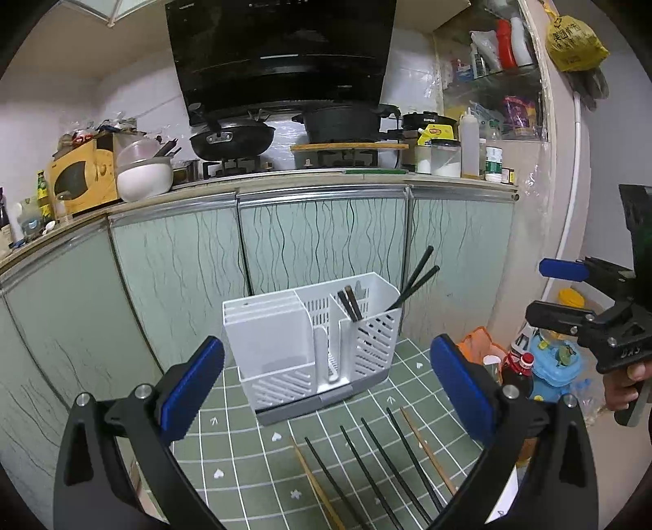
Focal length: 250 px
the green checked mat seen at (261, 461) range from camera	26.8 centimetres
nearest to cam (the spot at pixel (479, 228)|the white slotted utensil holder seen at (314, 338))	the white slotted utensil holder seen at (314, 338)
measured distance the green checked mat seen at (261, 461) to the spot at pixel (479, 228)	81.5 centimetres
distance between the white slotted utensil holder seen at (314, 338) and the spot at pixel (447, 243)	55.4 centimetres
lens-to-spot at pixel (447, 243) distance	68.4 centimetres
